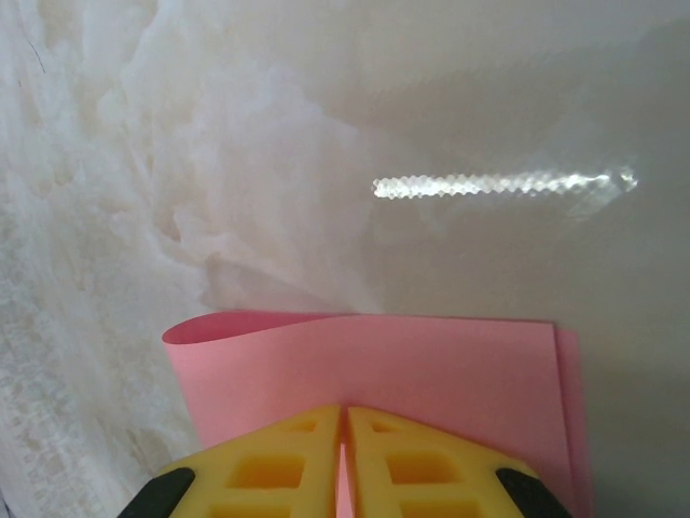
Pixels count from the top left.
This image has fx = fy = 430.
Who's farther from the camera here, the point at x=39, y=273 or the pink sheet at x=431, y=372?
1) the pink sheet at x=431, y=372
2) the point at x=39, y=273
Answer: 2) the point at x=39, y=273
Looking at this photo, what's the depth of the point at x=176, y=408?
1) 0.270 m
2) 0.081 m
3) 0.045 m
4) 0.148 m
Answer: 4) 0.148 m
Compared to the point at x=665, y=417, how much farther from the lens is the point at x=90, y=120?
1) 0.079 m
2) 0.056 m
Answer: 1) 0.079 m
